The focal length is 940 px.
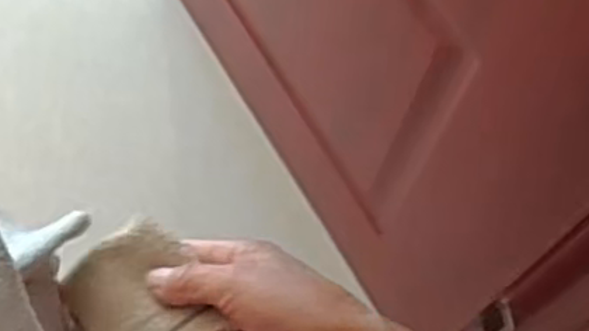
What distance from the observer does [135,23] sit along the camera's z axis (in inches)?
61.80

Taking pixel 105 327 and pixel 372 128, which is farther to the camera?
pixel 372 128

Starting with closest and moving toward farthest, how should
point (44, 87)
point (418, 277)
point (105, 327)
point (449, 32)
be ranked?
point (105, 327), point (449, 32), point (418, 277), point (44, 87)

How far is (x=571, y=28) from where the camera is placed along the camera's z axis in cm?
68.6

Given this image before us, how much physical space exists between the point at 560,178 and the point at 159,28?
0.91 m

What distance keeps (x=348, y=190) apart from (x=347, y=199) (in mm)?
36

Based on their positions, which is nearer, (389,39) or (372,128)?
(389,39)

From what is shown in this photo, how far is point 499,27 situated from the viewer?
0.76 meters

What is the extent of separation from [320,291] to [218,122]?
3.533 ft

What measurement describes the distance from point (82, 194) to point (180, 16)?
0.34m

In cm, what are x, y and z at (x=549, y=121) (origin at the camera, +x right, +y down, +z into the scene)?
(20.8, -3.6, 77.2)

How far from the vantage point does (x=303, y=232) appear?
56.20 inches

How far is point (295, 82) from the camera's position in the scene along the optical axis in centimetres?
127.2

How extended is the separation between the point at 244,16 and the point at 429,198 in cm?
42.2

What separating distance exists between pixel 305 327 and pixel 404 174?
0.69 m

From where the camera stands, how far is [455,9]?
80.4cm

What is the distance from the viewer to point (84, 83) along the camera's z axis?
1.53m

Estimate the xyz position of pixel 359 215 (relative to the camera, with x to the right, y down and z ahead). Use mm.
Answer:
(90, 69, 1289)

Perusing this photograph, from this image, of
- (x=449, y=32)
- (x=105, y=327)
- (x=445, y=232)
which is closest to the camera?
(x=105, y=327)

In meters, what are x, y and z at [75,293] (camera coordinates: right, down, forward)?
(-0.114, 0.067, 0.484)

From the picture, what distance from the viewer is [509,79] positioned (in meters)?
0.79

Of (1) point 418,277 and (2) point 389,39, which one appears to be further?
(1) point 418,277

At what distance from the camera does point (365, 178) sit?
1.21 meters
